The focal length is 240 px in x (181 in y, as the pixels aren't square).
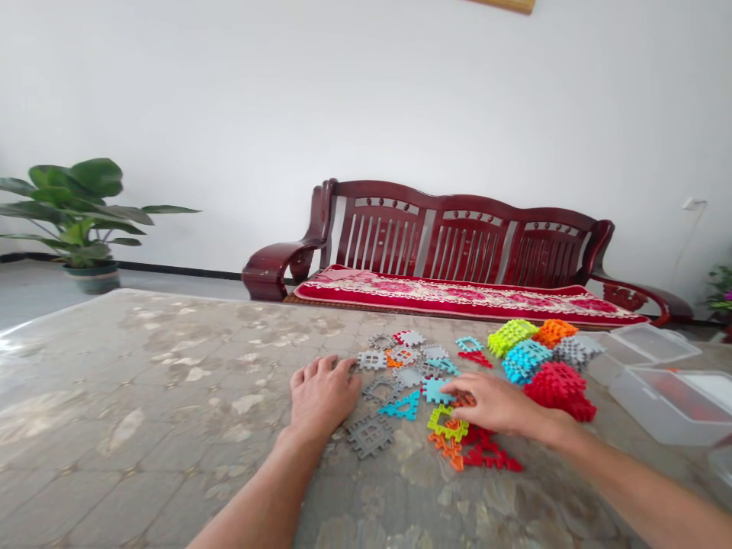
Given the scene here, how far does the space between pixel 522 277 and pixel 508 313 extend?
0.598 m

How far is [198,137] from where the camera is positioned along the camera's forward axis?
1900 mm

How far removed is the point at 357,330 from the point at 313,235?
37.85 inches

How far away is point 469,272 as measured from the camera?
4.389 ft

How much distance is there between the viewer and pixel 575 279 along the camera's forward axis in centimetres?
126.2

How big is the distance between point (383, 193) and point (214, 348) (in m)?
1.127

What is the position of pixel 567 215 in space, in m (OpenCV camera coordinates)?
(1.195, -0.470, 1.196)

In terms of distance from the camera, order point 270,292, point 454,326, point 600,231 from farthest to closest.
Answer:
point 600,231 → point 270,292 → point 454,326

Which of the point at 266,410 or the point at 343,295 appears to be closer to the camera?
the point at 266,410

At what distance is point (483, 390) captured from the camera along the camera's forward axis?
298 millimetres

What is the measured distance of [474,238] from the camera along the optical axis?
1.286m

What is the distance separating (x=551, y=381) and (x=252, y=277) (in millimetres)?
931

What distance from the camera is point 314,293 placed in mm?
1001

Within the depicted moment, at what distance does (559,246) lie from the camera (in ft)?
4.099

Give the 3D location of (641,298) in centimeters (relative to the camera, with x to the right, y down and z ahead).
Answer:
(135.4, 16.4, 91.4)

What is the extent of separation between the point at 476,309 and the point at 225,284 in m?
1.831

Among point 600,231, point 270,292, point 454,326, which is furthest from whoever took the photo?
point 600,231

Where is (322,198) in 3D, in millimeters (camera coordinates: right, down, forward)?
(-207, -521, 1306)

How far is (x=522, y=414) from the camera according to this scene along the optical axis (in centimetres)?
25.3

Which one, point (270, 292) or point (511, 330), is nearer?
point (511, 330)

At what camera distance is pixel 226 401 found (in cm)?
39.8

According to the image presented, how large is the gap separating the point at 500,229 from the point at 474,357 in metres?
1.131

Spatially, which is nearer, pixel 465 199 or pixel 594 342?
pixel 594 342
